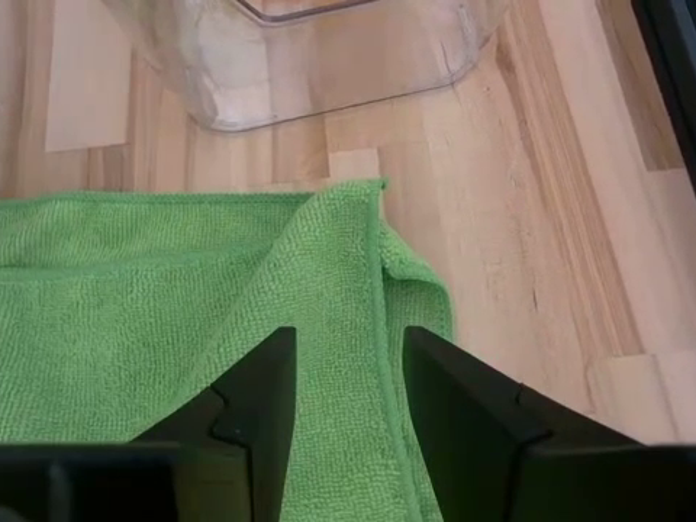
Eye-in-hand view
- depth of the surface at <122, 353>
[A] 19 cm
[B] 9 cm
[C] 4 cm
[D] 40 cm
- A
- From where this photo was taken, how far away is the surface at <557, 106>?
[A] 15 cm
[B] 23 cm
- B
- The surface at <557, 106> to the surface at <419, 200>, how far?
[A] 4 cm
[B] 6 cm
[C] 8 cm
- C
